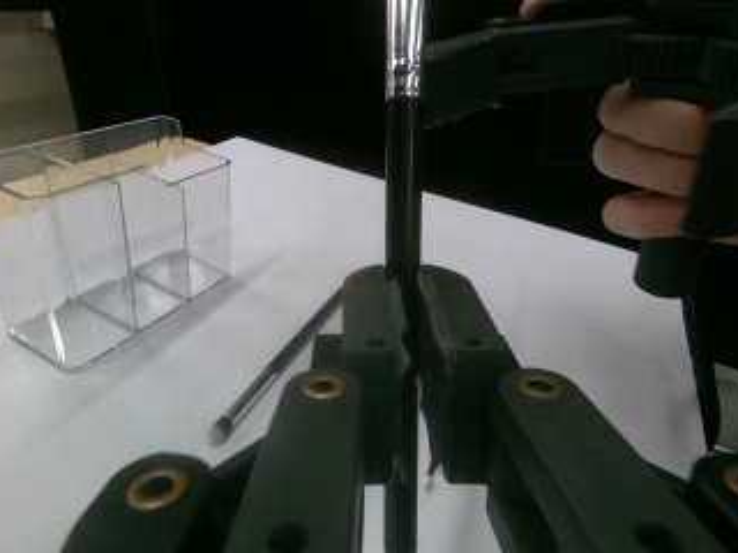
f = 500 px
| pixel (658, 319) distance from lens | 0.390 metres |
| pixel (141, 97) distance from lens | 1.146 metres |
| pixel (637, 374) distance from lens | 0.329 metres |
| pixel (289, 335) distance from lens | 0.309 metres |
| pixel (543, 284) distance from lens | 0.407 metres |
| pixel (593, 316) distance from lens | 0.380 metres |
